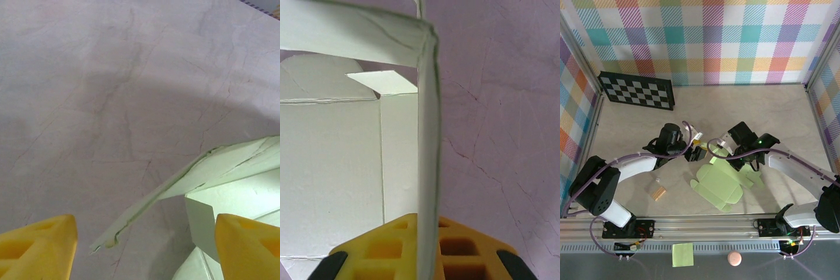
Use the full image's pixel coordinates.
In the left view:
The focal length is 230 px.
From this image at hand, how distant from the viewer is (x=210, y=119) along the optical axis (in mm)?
289

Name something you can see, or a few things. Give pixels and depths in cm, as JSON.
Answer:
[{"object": "box", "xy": [252, 187], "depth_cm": 20.9}]

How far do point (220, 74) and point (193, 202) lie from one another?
0.240 metres

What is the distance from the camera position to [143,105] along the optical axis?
28.0cm

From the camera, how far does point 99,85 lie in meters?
0.284

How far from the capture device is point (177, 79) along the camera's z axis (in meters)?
0.319

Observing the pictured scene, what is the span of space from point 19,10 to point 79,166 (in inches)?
10.64

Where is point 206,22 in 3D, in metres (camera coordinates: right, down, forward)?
(0.126, -0.221, 0.426)

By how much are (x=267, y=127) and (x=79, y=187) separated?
0.826 ft

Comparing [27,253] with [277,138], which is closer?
[27,253]

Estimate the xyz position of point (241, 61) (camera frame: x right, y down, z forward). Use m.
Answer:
(0.169, -0.132, 0.377)

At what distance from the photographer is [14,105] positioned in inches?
9.63

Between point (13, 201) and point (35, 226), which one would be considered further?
point (13, 201)

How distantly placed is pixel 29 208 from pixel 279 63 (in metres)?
0.440

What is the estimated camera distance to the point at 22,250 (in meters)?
0.071

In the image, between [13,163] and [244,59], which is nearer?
[13,163]

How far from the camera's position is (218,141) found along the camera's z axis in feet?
0.889

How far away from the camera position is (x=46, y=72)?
0.915 ft
